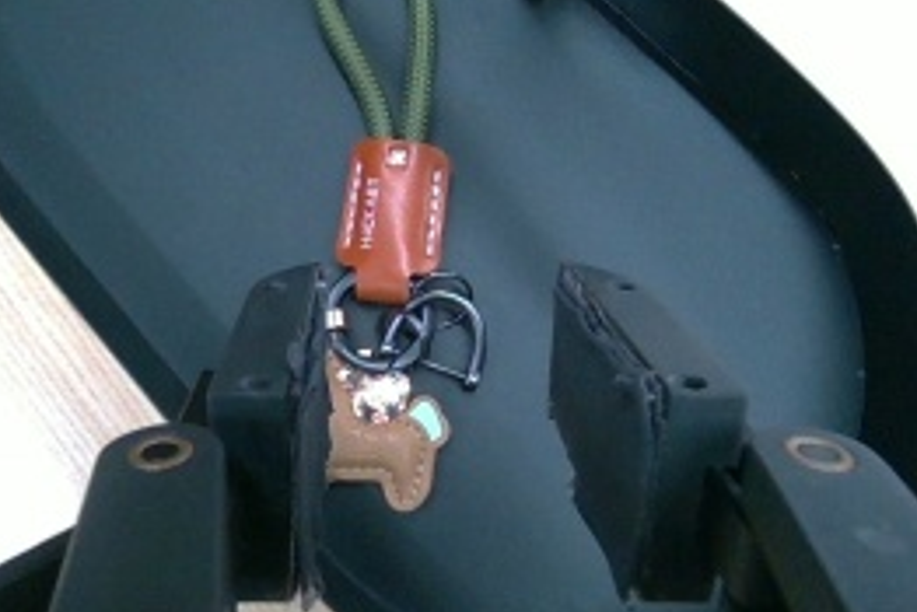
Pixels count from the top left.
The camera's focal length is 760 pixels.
the orange tag maximum length: 41 millimeters
the orange tag width (real): 25 millimeters
